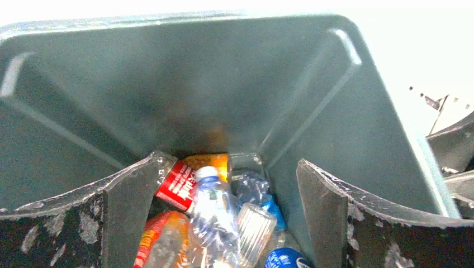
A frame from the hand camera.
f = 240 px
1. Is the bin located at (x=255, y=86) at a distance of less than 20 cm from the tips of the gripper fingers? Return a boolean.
True
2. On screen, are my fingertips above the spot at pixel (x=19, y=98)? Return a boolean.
False
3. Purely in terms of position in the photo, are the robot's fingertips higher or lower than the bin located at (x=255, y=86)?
Lower
